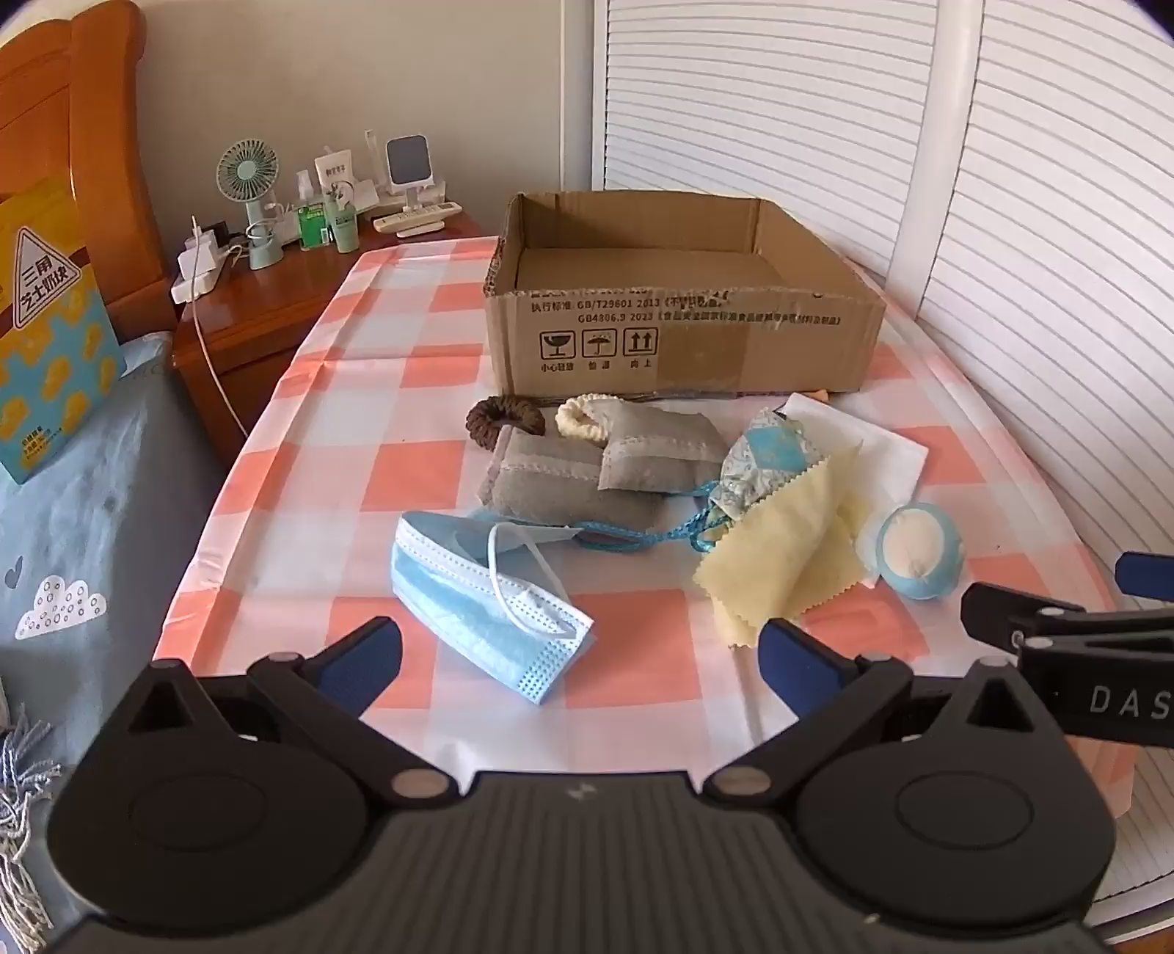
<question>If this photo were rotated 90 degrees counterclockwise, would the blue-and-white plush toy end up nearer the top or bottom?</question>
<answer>top</answer>
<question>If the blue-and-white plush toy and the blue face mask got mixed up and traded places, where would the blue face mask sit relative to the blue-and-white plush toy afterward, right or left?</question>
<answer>right</answer>
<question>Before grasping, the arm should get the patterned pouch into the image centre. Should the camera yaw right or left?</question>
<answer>right</answer>
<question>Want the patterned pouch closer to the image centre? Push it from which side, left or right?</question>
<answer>right</answer>
